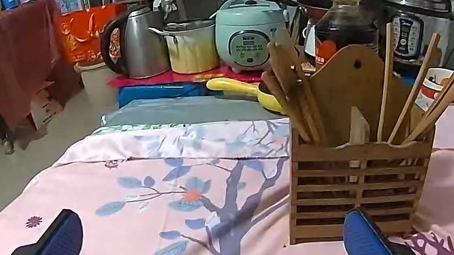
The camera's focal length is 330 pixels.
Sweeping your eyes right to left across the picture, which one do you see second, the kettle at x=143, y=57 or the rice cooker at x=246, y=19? the kettle
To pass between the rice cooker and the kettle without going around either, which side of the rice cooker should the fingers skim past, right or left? left
